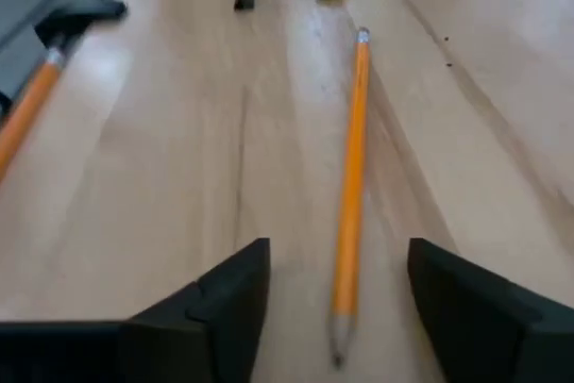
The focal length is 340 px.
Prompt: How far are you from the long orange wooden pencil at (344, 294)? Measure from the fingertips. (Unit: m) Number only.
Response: 0.017

